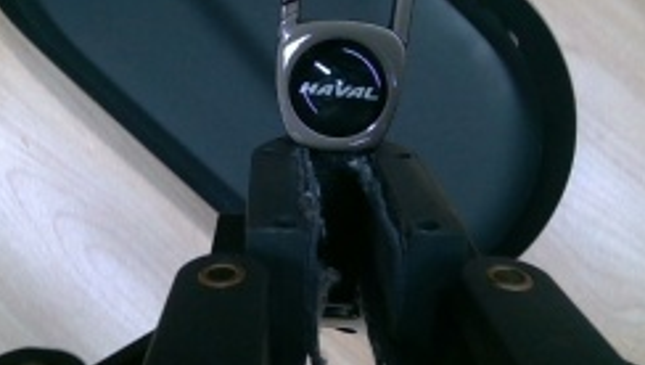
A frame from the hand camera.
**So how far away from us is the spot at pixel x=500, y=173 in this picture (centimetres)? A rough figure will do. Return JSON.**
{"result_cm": 27}

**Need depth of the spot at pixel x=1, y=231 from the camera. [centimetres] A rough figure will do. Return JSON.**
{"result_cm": 26}

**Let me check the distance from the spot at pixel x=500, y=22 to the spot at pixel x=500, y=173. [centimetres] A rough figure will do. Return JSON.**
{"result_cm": 7}

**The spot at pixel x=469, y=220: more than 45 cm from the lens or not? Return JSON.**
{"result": false}

